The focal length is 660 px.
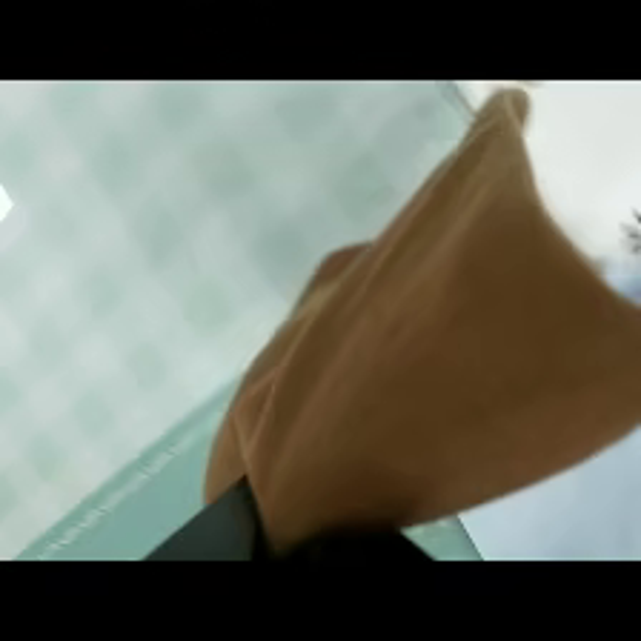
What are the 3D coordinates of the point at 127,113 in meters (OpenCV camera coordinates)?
(-0.133, -0.215, 0.580)

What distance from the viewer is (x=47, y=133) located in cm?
61.4

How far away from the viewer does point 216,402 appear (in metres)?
0.58

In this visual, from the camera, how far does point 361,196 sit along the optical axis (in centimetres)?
50.9

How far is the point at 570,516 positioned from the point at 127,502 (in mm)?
390

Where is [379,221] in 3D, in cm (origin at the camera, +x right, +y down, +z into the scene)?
(7.8, -10.4, 50.7)

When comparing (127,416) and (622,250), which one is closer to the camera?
(622,250)

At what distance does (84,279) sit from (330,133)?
0.27m

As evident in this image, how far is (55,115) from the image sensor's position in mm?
608

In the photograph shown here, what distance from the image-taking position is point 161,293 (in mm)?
589

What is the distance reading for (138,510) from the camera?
627mm

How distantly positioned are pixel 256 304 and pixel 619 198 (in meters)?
0.28

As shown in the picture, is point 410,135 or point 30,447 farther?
point 30,447

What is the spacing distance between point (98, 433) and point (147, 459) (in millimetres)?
58

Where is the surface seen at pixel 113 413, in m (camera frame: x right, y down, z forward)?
(-0.157, 0.055, 0.624)

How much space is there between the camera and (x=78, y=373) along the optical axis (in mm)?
635

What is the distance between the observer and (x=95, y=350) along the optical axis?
0.62m

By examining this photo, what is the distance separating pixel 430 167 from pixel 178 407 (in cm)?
29.7

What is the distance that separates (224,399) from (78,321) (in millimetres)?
168

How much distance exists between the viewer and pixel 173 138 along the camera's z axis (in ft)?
1.85
